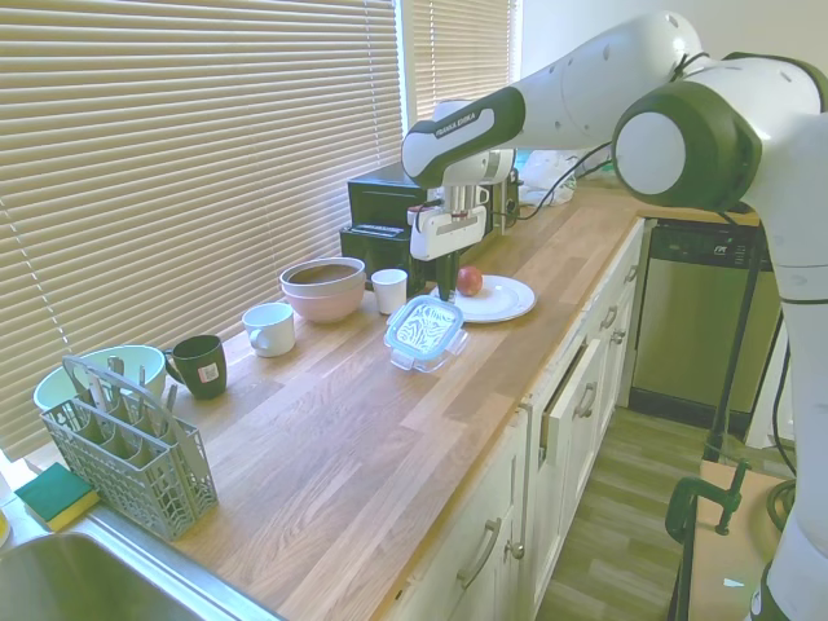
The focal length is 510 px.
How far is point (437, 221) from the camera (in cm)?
87.1
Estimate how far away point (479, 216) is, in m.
0.976
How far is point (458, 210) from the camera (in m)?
0.885
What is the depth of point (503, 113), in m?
0.602
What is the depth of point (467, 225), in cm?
95.1
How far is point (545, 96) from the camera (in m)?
0.577
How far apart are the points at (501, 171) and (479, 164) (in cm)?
4.5
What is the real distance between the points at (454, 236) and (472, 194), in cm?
8.0
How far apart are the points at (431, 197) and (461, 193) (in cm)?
5.4
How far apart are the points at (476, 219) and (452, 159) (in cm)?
28.9
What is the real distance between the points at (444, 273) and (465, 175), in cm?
23.0
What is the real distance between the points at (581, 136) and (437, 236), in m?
0.346
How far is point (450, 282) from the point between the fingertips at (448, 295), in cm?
3.3
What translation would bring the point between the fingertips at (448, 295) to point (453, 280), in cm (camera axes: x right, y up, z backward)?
0.9, 2.9, 1.8
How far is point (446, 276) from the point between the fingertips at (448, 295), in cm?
4.7
